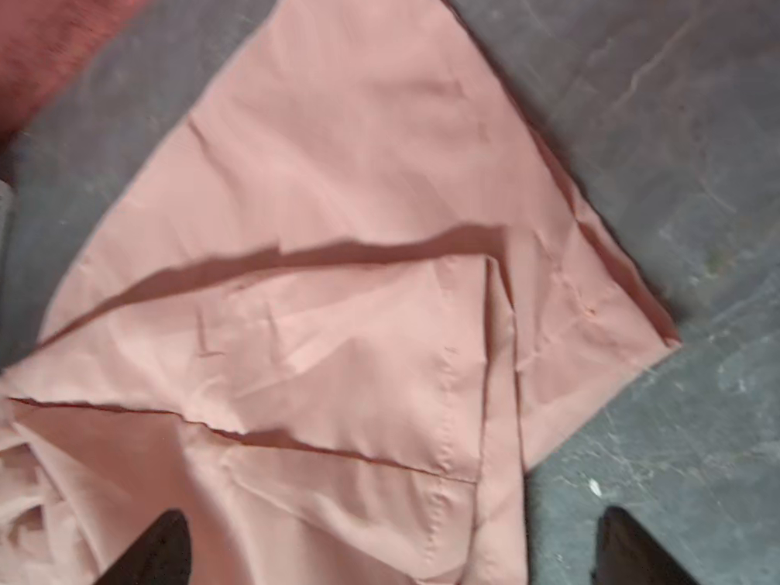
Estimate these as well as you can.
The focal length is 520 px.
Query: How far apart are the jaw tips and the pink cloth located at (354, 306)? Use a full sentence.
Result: The separation between the fingertips and the pink cloth located at (354, 306) measures 18.0 cm.
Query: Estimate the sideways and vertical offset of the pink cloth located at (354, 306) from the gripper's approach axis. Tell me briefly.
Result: Go 1.2 cm to the left and 6.1 cm down.
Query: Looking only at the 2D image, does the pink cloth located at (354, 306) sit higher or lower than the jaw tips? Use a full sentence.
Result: The pink cloth located at (354, 306) is higher in the 2D image.
